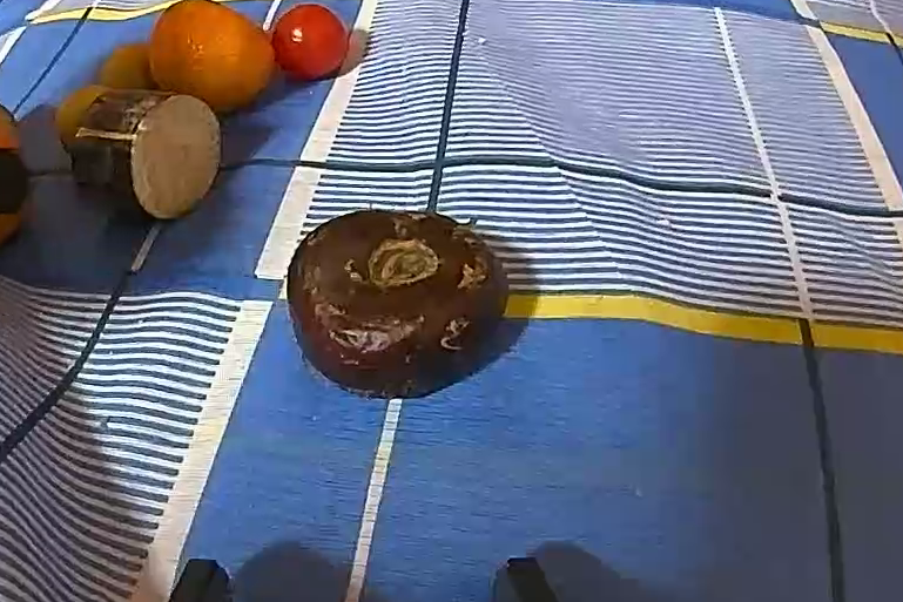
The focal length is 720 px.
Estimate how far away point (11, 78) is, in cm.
26.5
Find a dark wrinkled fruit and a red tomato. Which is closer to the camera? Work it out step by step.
Dark wrinkled fruit: pixel (398, 298), depth ≈ 14.0 cm
Red tomato: pixel (307, 38), depth ≈ 21.3 cm
Depths: 14.0 < 21.3
Closer to the camera: dark wrinkled fruit
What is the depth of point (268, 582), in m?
0.130
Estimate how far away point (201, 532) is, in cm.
13.8
